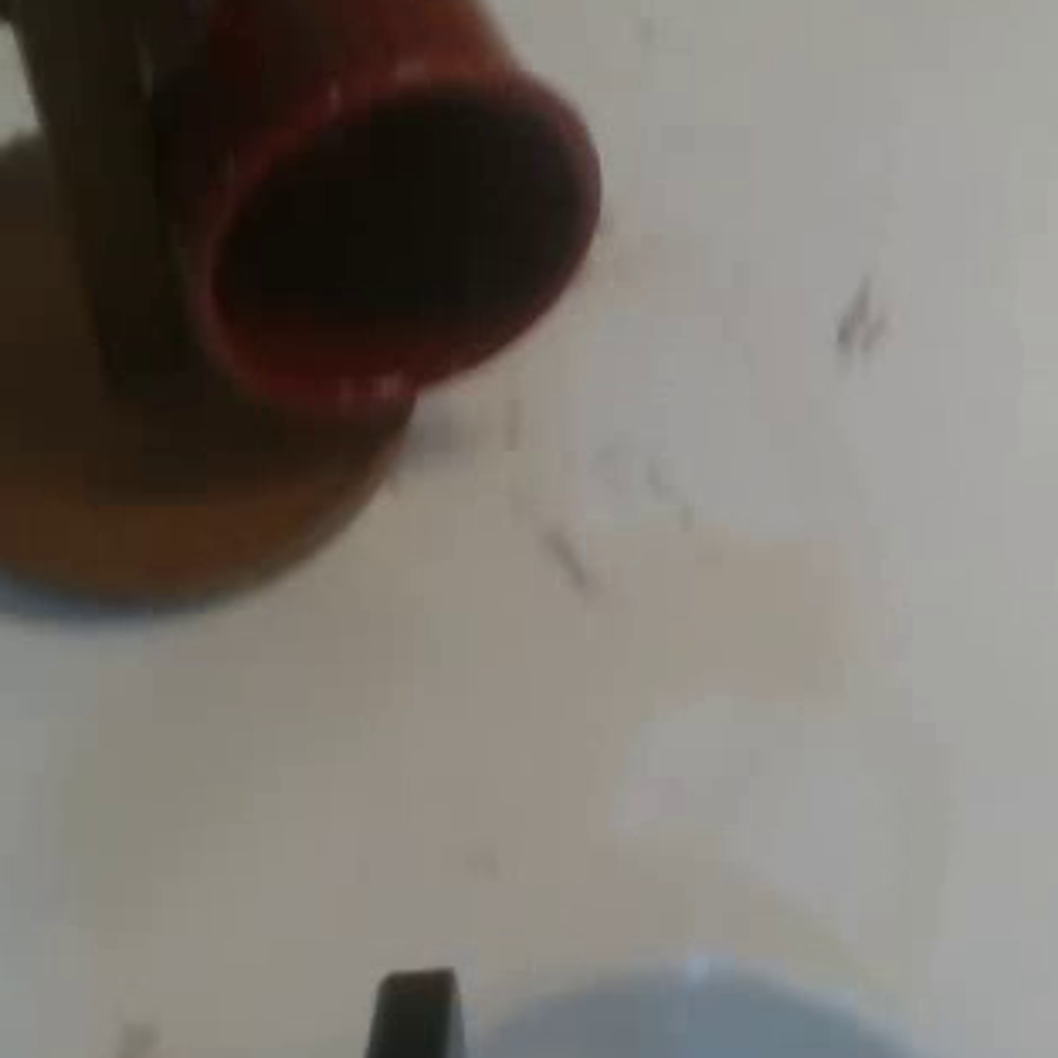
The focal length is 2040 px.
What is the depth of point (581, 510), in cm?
53.3
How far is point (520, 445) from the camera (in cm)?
54.2
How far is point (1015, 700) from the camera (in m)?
0.514
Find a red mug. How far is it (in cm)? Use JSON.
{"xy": [378, 191], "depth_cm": 51.3}
